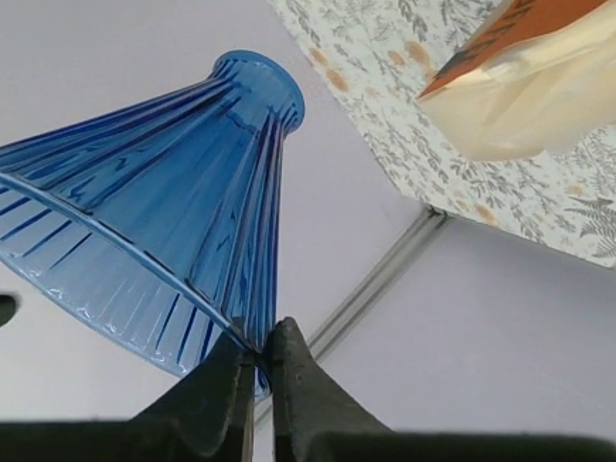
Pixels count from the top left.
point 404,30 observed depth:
53 centimeters.
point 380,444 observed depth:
4 centimeters.
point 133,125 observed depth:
13 centimeters.
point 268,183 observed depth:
14 centimeters.
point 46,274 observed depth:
17 centimeters.
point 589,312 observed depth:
68 centimeters.
